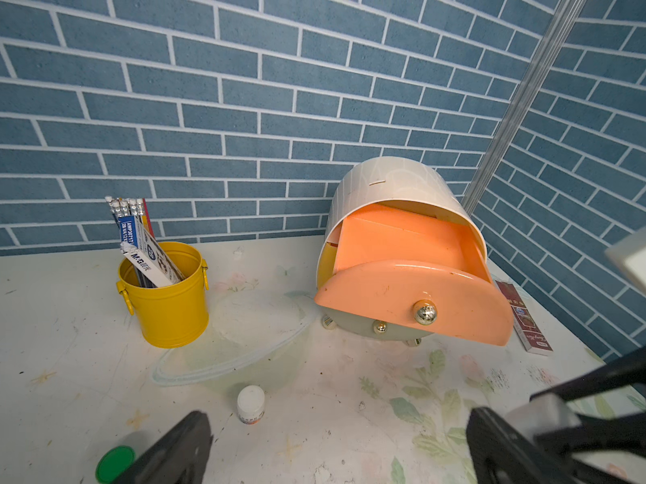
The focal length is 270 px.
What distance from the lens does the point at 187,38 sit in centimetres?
43.2

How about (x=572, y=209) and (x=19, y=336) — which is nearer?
(x=19, y=336)

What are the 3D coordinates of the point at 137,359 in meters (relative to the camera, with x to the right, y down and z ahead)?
(-0.259, 0.155, 0.388)

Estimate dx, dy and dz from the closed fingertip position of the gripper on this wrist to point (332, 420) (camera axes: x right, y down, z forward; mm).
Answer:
(8, 174, 268)

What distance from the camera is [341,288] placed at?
0.272 meters

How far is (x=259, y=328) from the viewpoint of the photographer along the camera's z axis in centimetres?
45.5

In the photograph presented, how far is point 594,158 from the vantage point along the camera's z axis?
1.898 feet

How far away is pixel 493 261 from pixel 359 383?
59.4 cm

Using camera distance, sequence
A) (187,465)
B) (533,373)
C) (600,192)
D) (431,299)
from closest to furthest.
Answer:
(187,465) → (431,299) → (533,373) → (600,192)

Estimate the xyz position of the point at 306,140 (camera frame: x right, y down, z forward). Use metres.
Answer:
(-0.033, -0.194, 0.577)

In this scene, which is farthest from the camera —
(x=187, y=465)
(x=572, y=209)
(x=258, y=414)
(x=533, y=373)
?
(x=572, y=209)

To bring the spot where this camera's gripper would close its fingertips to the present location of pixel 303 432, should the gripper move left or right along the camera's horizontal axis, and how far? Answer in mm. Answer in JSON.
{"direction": "left", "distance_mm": 31}

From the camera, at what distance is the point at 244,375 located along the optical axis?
1.287ft

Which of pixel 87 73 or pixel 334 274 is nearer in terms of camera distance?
pixel 334 274

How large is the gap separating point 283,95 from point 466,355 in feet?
1.839

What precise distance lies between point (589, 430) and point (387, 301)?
6.39 inches

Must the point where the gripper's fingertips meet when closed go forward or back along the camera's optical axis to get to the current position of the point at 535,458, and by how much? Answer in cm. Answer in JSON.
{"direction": "back", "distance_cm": 3.0}

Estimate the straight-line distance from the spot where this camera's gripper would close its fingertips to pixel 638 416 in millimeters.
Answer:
171

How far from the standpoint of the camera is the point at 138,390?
356 mm

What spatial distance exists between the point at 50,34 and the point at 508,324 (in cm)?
64.2

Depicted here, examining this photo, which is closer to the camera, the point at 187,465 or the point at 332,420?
the point at 187,465

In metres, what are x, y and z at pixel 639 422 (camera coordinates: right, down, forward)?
(0.168, 0.089, 0.128)

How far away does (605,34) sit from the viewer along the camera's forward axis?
1.833ft

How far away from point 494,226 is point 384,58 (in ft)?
1.878

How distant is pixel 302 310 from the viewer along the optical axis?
0.500 meters

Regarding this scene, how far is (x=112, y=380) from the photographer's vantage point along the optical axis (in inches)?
14.26

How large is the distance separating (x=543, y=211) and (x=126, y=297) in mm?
894
